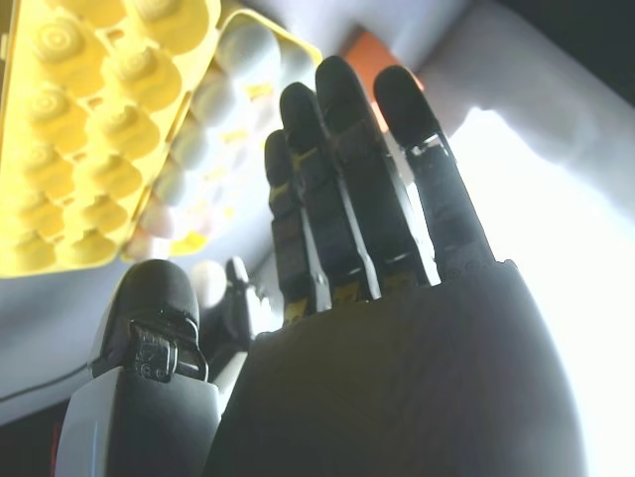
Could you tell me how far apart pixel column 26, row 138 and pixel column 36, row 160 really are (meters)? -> 0.015
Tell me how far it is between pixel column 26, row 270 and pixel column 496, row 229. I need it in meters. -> 0.613
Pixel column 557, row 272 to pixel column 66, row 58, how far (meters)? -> 0.626
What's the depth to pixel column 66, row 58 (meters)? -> 0.130
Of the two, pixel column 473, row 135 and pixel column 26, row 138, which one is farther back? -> pixel column 473, row 135
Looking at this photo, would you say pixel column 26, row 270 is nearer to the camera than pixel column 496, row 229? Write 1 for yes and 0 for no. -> 1
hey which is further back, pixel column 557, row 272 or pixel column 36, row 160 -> pixel column 557, row 272
